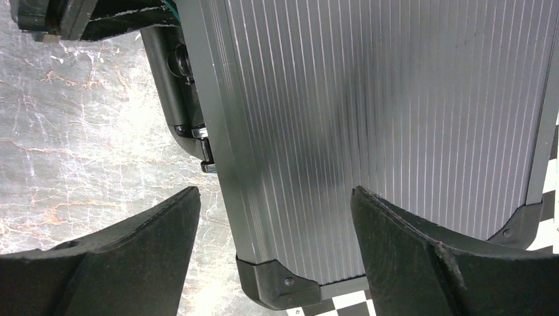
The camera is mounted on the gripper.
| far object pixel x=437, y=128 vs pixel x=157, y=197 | pixel x=157, y=197 |
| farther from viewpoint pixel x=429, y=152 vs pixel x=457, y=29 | pixel x=429, y=152 |
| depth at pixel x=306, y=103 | 0.150 metres |
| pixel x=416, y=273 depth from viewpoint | 0.079 metres |
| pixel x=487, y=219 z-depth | 0.187 metres |
